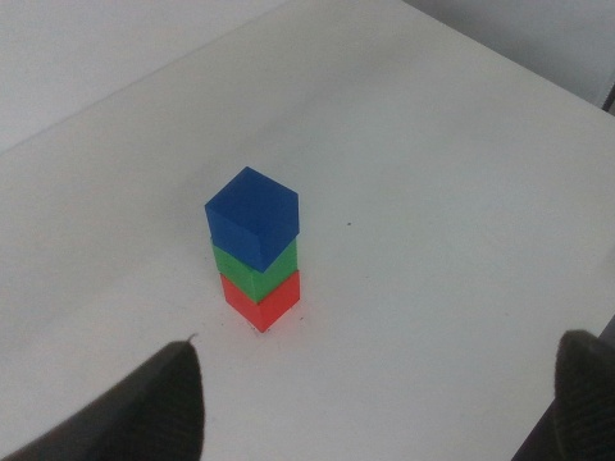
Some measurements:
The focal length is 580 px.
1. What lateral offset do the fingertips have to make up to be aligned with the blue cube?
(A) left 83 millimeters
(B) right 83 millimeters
(A) left 83 millimeters
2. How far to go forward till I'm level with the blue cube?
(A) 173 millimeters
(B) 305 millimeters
(B) 305 millimeters
